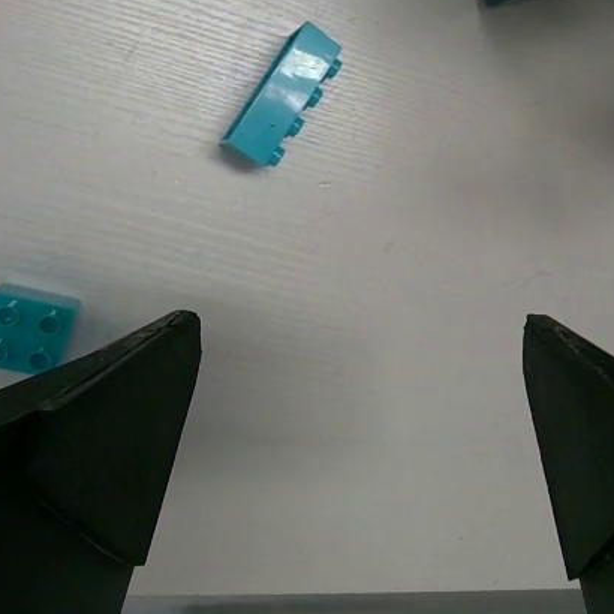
depth of the square cyan brick near <29, 322>
24.2 cm
Should the TCP slide left or right to align with the square cyan brick near <29, 322>?
Left
